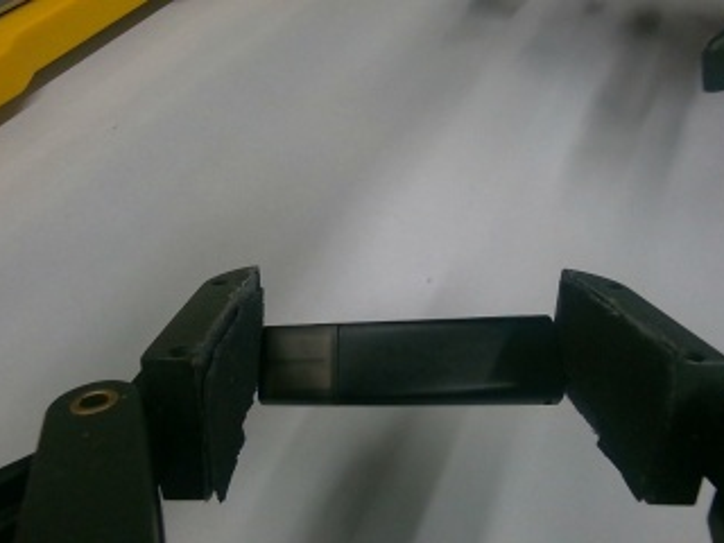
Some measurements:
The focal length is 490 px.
Which is closer to where the photo was taken from, the spot at pixel 335,132 or the spot at pixel 202,476?
The spot at pixel 335,132 and the spot at pixel 202,476 differ in depth, and the closer of them is the spot at pixel 202,476.
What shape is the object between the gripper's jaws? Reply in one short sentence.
It is a long, thin rectangle.
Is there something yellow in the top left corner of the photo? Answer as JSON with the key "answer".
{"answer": "yes"}
Which sits closer to the camera, the spot at pixel 673,26 or the dark bar seen at 408,360, in this frame?
Of the spot at pixel 673,26 and the dark bar seen at 408,360, the camera is closer to the dark bar seen at 408,360.
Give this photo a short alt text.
Robot gripper holding a dark bar
Give me the range from the camera to the spot at pixel 688,408.
Looking through the camera, the spot at pixel 688,408 is about 0.065 m away.
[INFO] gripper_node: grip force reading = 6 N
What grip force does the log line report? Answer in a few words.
6 N
